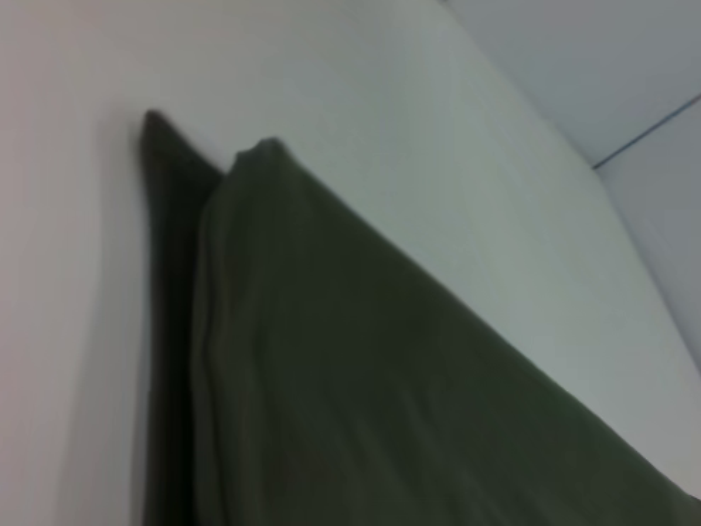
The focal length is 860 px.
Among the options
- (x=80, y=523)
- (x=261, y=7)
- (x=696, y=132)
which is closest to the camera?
(x=80, y=523)

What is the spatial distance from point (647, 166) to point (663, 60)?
14.8 cm

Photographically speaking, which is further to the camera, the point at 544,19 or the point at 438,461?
the point at 544,19

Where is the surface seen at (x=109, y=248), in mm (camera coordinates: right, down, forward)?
(-76, -4, 275)

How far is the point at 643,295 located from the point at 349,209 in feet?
2.396

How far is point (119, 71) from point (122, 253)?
3.92 inches

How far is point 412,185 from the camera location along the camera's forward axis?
555mm

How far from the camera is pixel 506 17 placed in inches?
41.25

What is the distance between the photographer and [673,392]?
848mm

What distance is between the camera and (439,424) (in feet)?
1.145

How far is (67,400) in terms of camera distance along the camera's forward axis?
226 mm

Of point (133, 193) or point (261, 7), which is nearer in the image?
point (133, 193)

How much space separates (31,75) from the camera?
29.8 cm

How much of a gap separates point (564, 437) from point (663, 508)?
4.97 inches

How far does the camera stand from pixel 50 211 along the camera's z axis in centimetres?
26.3

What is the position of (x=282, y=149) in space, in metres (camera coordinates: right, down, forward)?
(-0.026, -0.044, 0.337)

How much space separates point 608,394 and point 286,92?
1.134ft

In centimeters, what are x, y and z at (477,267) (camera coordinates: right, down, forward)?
(8.4, 0.3, 56.5)

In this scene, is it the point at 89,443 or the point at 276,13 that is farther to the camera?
the point at 276,13

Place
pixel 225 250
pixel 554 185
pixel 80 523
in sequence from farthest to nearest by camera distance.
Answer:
pixel 554 185, pixel 225 250, pixel 80 523

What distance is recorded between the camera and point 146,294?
27.6 centimetres

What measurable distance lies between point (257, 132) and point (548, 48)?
0.766 meters

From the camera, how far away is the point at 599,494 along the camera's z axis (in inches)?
18.37
